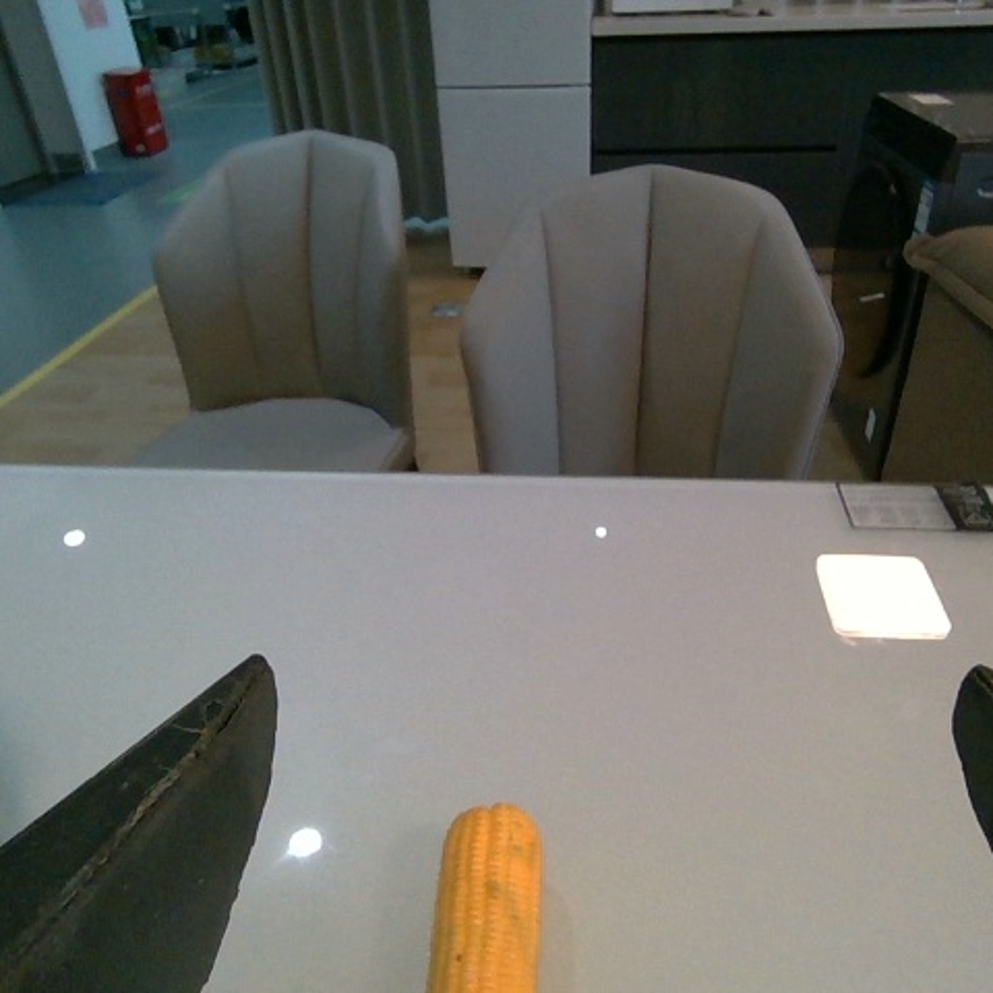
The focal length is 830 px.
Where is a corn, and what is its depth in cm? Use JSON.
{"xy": [487, 896], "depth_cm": 37.7}
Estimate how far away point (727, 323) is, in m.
1.072
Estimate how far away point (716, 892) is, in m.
0.436
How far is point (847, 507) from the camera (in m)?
0.765
